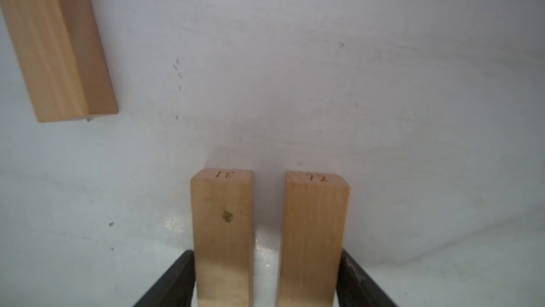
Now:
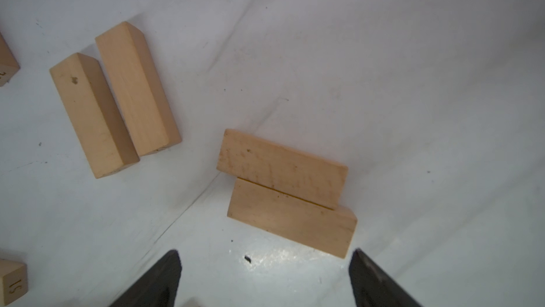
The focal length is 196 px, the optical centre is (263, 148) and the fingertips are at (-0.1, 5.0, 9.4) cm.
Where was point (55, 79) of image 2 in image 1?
[195, 196]
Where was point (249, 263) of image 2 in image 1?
out of view
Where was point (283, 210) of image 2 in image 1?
out of view
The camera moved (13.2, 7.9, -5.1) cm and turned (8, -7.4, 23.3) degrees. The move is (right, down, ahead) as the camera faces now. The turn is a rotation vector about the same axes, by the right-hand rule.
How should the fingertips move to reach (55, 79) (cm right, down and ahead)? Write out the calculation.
Same point in image 1: (195, 196)
Lens distortion: small
Without the rotation = (195, 196) rotated by (-8, 7.4, -23.3) degrees = (249, 243)
Parallax in x = 249 - 55 = 194 px
Pixels from centre = 249 - 263 = -14 px
Depth = (focal length * move right - pixels from centre * move ahead) / parallax = (196 * 13.2 - (-14) * (-5.1)) / 194 = (2587.2 - 71.4) / 194 = 2515.8 / 194 = 13.0 cm
Right of the camera ≈ -13.9 cm
Down from the camera ≈ -4.3 cm
From the fingertips = (right, down, depth) - fingertips = (-13.9, -4.3, 13.0) - (-0.1, 5.0, 9.4) = (-13.8, -9.3, 3.6) cm
Between the fingers? no
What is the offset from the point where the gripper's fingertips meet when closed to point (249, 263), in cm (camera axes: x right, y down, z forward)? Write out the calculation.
Same point in image 1: out of view, so can't triangulate
Depth by eye ≈ 13.9 cm
Right of the camera ≈ -1.0 cm
Down from the camera ≈ 7.6 cm
From the fingertips = (right, down, depth) - fingertips = (-1.0, 7.6, 13.9) - (-0.1, 5.0, 9.4) = (-0.9, 2.6, 4.5) cm
Between the fingers? no
